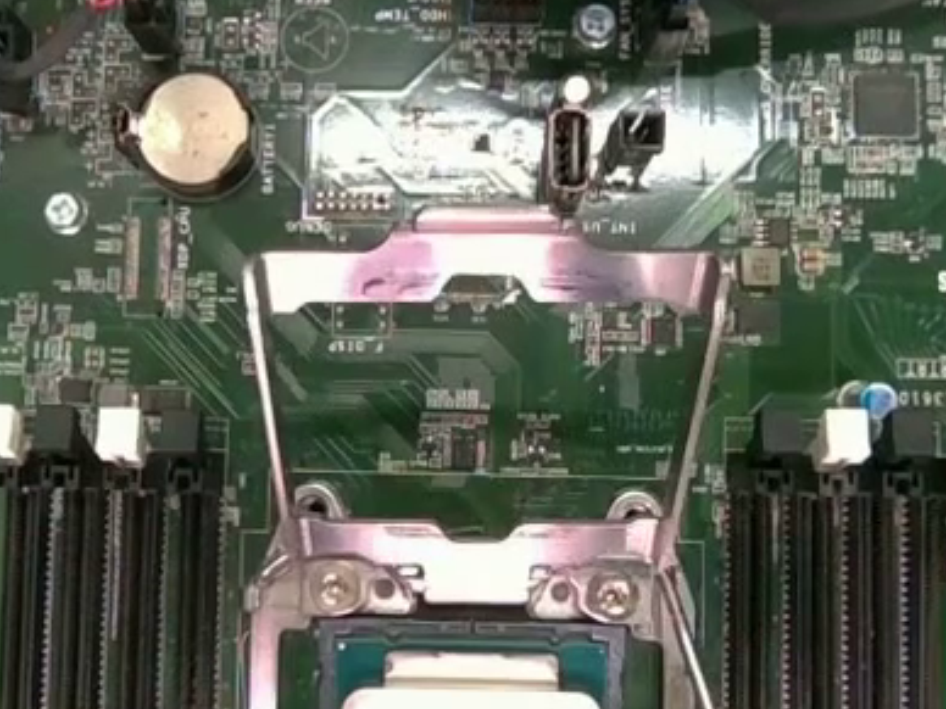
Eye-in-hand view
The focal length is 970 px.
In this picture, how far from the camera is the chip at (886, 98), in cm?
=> 17.1 centimeters
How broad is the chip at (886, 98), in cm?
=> 1.2 centimeters
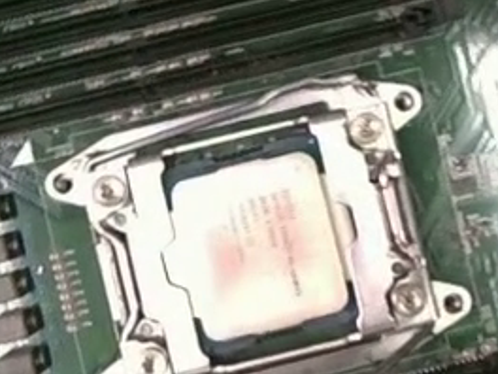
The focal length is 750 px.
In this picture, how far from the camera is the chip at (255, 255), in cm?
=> 19.3 centimeters
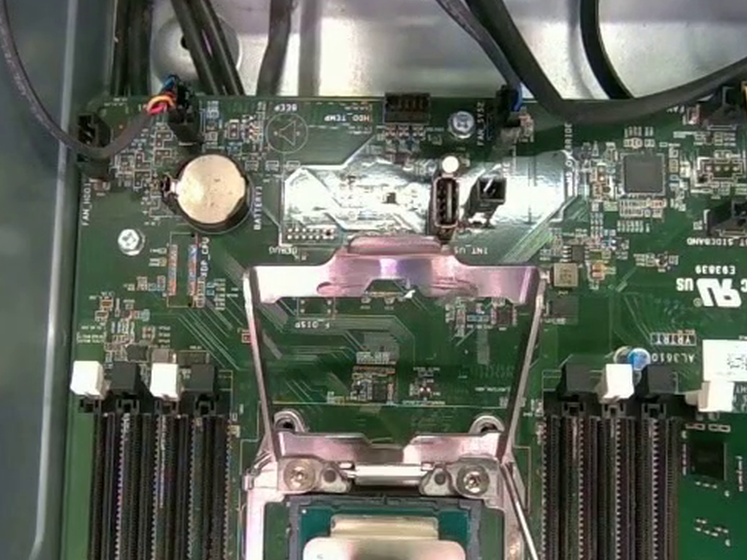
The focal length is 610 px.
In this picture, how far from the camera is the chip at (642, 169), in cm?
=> 17.2 centimeters
